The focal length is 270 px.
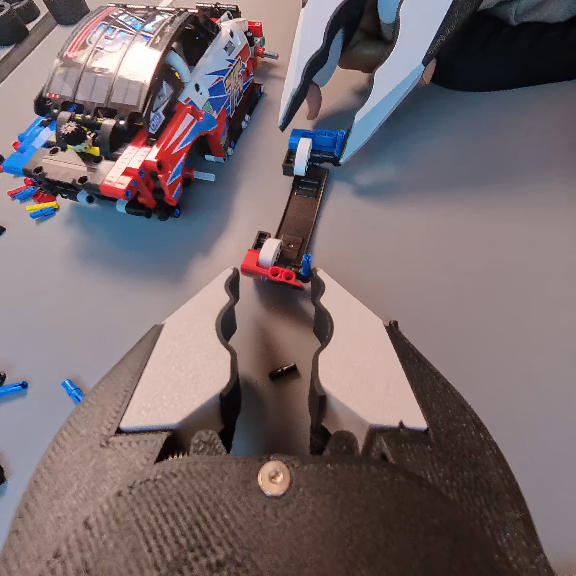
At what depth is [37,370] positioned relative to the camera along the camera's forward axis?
153mm

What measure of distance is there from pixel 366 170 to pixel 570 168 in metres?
0.14

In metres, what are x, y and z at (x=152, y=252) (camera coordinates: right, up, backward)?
(-0.096, 0.025, -0.185)

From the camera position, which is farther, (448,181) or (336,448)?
(448,181)

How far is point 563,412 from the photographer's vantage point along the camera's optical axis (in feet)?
0.45

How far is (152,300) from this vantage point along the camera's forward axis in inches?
6.70

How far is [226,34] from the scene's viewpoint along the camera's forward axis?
0.674ft

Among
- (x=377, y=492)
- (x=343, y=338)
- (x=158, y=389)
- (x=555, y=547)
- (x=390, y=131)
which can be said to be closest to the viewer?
(x=377, y=492)

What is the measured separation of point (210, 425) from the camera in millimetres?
67

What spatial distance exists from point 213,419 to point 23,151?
214mm

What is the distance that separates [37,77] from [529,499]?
1.695 ft

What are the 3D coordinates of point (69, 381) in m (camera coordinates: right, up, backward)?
(-0.126, -0.054, -0.146)

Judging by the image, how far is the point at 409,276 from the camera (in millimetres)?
171

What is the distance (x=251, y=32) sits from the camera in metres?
0.24

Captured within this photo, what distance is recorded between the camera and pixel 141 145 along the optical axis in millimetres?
160

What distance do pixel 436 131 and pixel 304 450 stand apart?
251 millimetres

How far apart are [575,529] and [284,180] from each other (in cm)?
24.4

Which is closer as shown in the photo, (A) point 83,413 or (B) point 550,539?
(A) point 83,413

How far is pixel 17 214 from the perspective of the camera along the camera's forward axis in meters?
0.20

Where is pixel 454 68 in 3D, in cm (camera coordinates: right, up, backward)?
(13.7, 18.1, -23.3)

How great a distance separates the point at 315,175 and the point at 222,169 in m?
0.07

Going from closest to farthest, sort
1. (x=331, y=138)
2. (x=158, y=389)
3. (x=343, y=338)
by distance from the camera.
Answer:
(x=158, y=389), (x=343, y=338), (x=331, y=138)

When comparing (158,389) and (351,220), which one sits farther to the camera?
(351,220)
